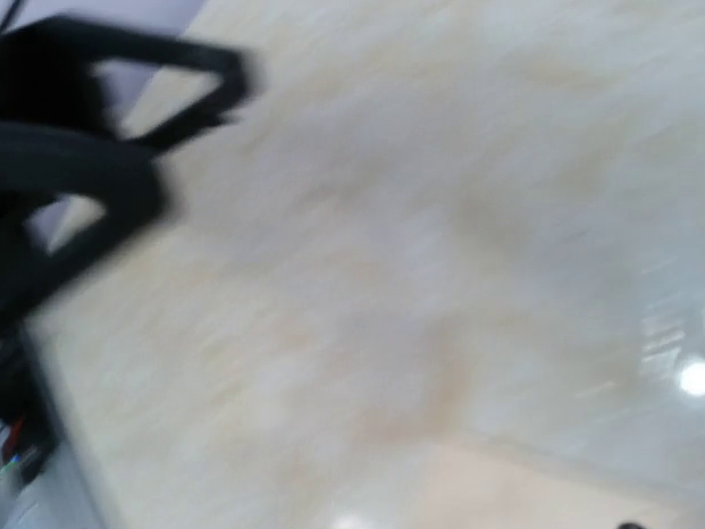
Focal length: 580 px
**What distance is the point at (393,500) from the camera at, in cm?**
Around 25.0 cm

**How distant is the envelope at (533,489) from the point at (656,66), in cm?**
Around 20.4 cm

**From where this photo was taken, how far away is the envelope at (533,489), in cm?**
Around 21.5 cm

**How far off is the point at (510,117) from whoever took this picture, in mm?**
Around 296 mm

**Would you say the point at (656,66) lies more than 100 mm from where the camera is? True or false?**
True

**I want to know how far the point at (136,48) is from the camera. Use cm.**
Around 17.9 cm

